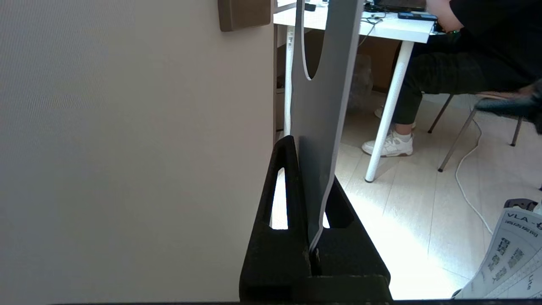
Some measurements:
Operator: Estimate, in the real 3D scene, the distance from the point at <474, 148> to the point at <399, 188>. Give it in cm.
Robot: It comes to 68.4 centimetres.
Operator: i need the depth for the point at <29, 137>
Give it in cm.
Robot: 25.4 centimetres.
Operator: Estimate how far the point at <29, 137> lies from the point at <459, 87> in the physical scene. Give it in cm.
Robot: Estimated: 146.3 centimetres.
Operator: Measure how far the point at <446, 61> and the point at <65, 96> are from each other. Give it in cm.
Robot: roughly 137.6 centimetres
Operator: Guess how far the point at <399, 188> is from the lens. Give it in cm.
Robot: Somewhere near 138.1 centimetres.
